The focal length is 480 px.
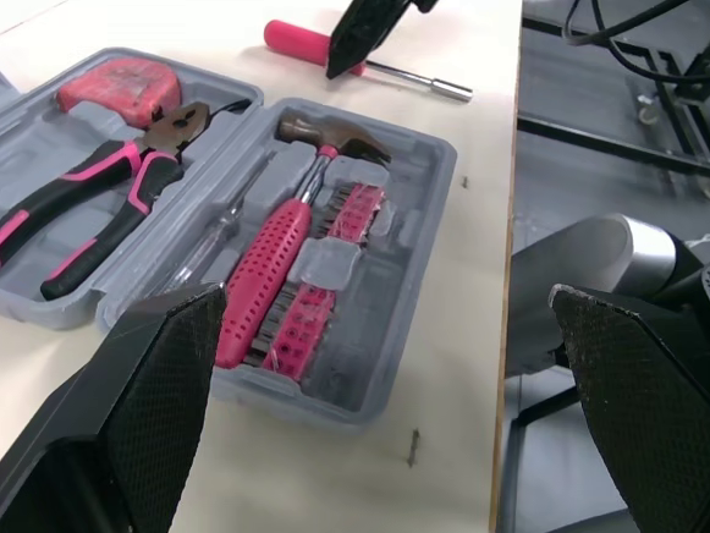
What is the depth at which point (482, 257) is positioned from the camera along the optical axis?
0.263 m

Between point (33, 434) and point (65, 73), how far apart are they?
11.98 inches

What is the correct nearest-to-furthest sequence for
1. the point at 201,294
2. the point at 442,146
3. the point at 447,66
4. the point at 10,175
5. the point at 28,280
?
the point at 201,294
the point at 28,280
the point at 10,175
the point at 442,146
the point at 447,66

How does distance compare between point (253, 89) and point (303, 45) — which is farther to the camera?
point (303, 45)

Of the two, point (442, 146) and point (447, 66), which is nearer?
point (442, 146)

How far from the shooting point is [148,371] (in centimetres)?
6.5

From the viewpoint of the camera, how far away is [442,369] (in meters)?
0.210

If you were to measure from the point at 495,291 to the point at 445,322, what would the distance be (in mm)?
38

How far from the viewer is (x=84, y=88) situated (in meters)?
0.283

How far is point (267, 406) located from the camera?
172mm

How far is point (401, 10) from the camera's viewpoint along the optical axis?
1.096ft

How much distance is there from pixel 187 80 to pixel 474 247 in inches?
8.43

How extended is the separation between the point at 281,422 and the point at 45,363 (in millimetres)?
95

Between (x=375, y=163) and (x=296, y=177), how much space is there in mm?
49

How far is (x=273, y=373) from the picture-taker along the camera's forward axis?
179mm

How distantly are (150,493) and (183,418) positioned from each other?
0.51 inches

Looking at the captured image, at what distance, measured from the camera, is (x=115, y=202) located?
0.241 metres

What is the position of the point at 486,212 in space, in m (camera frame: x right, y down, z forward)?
(0.080, -0.033, 0.291)

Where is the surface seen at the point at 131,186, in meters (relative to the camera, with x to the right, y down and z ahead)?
(-0.120, -0.043, 0.252)

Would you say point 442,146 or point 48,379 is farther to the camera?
point 442,146

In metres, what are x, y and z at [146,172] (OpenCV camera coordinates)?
(-0.108, -0.048, 0.244)

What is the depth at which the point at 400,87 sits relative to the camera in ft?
1.252

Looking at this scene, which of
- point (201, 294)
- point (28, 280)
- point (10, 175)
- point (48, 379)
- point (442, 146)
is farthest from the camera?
point (442, 146)
